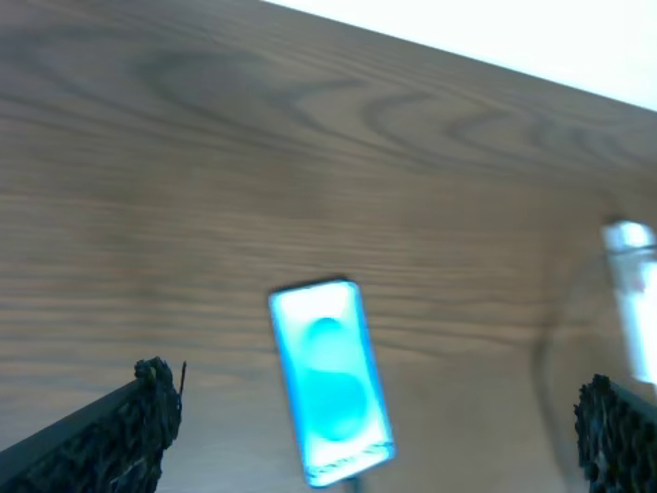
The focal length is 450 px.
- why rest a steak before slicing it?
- Resting helps the meat hold on to its juices when it's cut.
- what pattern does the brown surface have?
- wavy wood grain
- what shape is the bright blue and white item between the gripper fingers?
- It's a narrow rectangle.
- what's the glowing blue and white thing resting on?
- It's resting on a brown wooden surface.
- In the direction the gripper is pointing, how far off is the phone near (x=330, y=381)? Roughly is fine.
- approx. 0.21 m
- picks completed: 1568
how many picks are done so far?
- 1568 picks have been completed.
